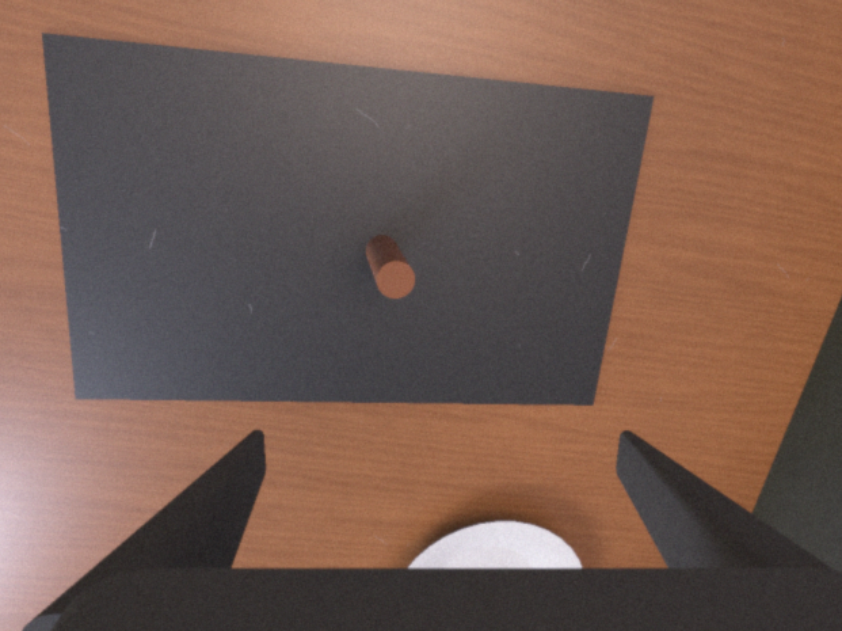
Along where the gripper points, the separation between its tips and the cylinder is 17.2 cm.
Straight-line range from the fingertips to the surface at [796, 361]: 41.0 cm.
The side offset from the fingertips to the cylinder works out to 1.7 cm left.
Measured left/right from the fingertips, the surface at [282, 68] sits 7.5 cm left.
